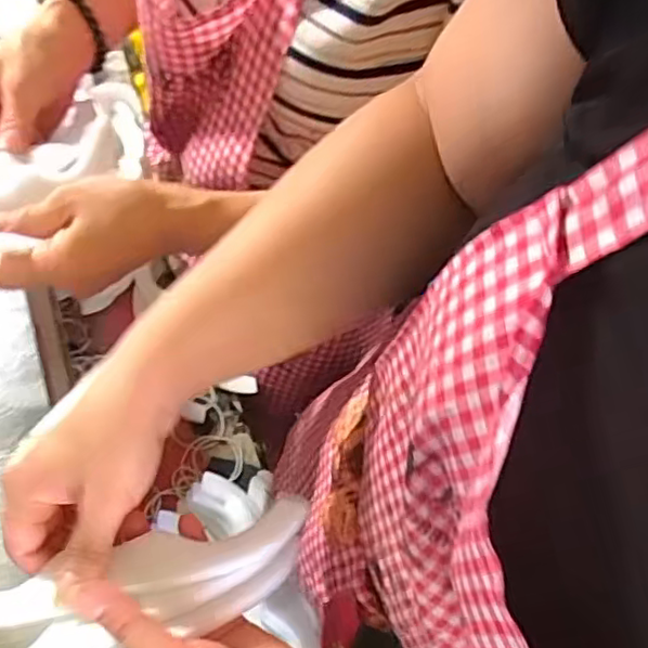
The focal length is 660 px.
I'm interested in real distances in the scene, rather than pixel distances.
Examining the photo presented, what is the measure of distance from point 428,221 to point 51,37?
12.59 inches

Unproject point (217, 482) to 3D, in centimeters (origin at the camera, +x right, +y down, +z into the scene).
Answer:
(-9.5, 14.4, 56.2)

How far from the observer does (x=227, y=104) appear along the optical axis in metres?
0.498

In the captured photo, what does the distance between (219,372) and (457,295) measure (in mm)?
144

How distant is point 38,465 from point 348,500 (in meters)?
0.177

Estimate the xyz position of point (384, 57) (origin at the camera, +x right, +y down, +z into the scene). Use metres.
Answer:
(0.033, -0.146, 0.441)

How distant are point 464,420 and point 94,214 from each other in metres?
0.276

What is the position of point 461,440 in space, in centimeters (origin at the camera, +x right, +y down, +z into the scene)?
(4.6, 4.2, 22.4)

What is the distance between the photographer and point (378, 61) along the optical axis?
1.448 feet

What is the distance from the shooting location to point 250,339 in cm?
33.9

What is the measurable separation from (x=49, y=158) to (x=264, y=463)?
33.0 cm

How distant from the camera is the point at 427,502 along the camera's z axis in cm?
25.4

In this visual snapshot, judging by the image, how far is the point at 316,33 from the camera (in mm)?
434

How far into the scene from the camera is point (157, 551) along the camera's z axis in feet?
1.097

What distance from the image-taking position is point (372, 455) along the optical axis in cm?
34.2

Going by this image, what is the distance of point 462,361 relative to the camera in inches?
8.80

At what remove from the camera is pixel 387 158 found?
1.134 feet
